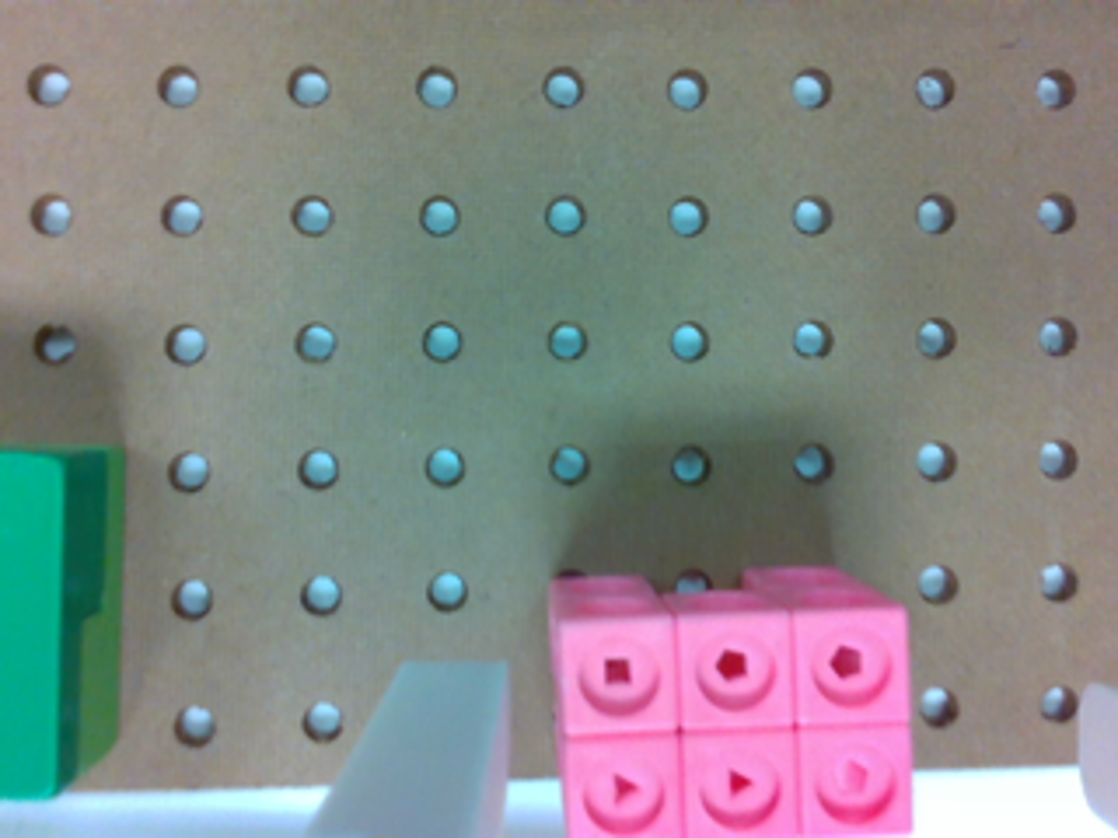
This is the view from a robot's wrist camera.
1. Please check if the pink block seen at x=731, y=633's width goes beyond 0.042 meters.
no
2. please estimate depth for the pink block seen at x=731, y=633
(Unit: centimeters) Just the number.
18.0
